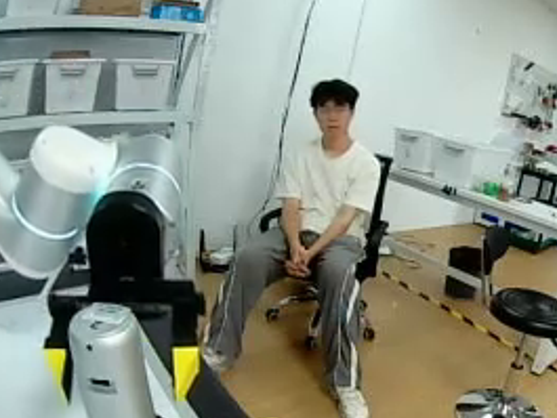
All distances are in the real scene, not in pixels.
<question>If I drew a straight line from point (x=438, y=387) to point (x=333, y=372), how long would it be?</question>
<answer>0.52m</answer>
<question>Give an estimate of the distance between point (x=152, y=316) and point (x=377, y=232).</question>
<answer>1.72m</answer>
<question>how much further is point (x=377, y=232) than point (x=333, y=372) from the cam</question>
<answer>0.44m</answer>
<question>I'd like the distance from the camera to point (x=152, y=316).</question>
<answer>0.37m</answer>
